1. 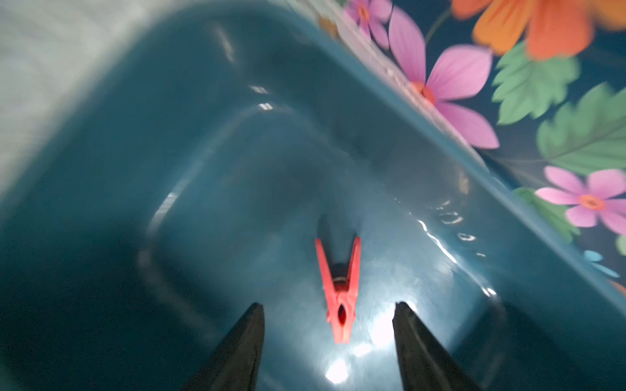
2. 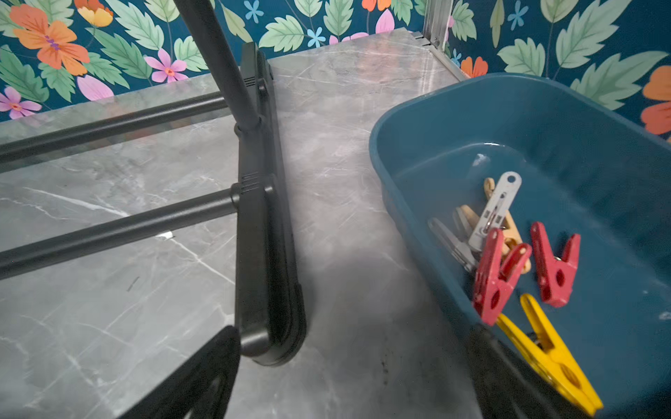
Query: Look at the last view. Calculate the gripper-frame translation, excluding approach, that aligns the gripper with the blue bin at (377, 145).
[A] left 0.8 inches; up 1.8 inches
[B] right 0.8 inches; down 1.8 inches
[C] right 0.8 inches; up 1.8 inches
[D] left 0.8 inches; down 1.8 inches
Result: [C]
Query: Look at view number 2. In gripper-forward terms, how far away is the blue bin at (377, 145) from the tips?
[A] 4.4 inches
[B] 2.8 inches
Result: [A]
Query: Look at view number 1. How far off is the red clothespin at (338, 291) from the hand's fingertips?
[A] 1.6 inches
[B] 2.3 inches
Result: [A]
